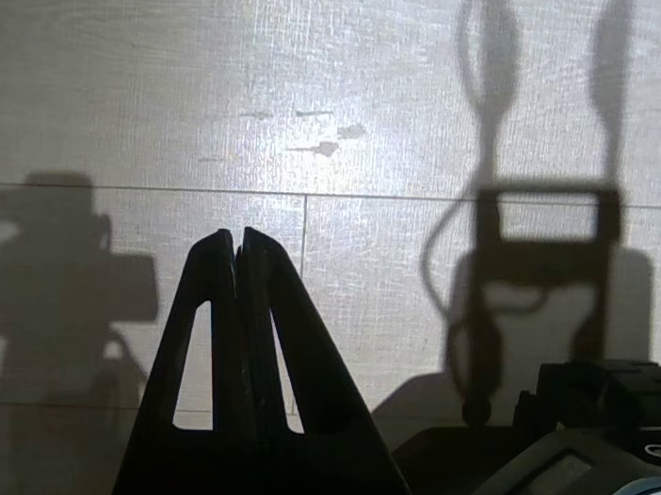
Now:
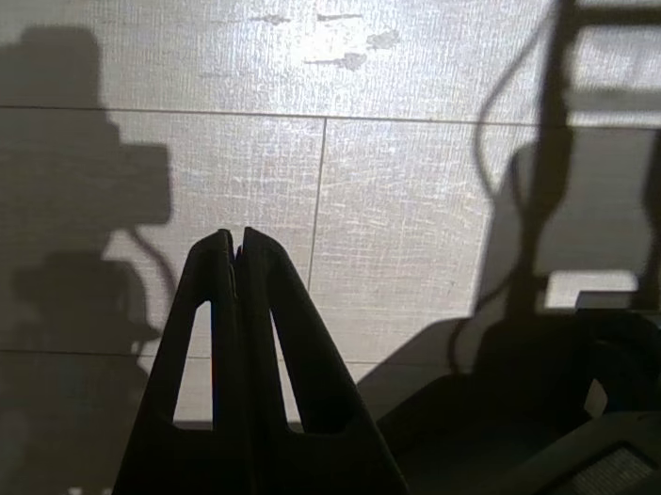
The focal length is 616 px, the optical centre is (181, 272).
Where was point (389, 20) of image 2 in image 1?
[355, 115]
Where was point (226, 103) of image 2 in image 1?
[221, 182]
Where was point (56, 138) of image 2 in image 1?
[77, 212]
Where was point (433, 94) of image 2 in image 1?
[396, 175]
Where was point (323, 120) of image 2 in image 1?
[304, 197]
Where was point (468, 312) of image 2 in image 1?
[441, 368]
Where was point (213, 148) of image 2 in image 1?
[211, 220]
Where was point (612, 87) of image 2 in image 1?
[545, 170]
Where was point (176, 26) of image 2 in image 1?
[180, 121]
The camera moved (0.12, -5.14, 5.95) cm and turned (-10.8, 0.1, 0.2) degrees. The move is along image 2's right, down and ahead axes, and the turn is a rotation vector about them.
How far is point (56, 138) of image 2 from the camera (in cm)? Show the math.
In image 1: (77, 212)
Lens distortion: small
With the camera's turn undone = (77, 212) rotated by (10.8, -0.1, -0.2) degrees = (72, 91)
Shift in y = 91 - 138 = -47 px
Pixels from centre = 91 - 272 = -181 px
Depth = (focal length * move down - pixels from centre * move ahead) / shift = (616 * (-5.14) - (-181) * 5.95) / (-47) = (-3166.24 - (-1076.95)) / (-47) = -2089.29 / (-47) = 44.5 cm
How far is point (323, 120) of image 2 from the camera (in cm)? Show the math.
In image 1: (304, 197)
Lens distortion: small
With the camera's turn undone = (304, 197) rotated by (10.8, -0.1, -0.2) degrees = (308, 75)
Shift in y = 75 - 120 = -45 px
Pixels from centre = 75 - 272 = -197 px
Depth = (focal length * move down - pixels from centre * move ahead) / shift = (616 * (-5.14) - (-197) * 5.95) / (-45) = (-3166.24 - (-1172.15)) / (-45) = -1994.09 / (-45) = 44.3 cm
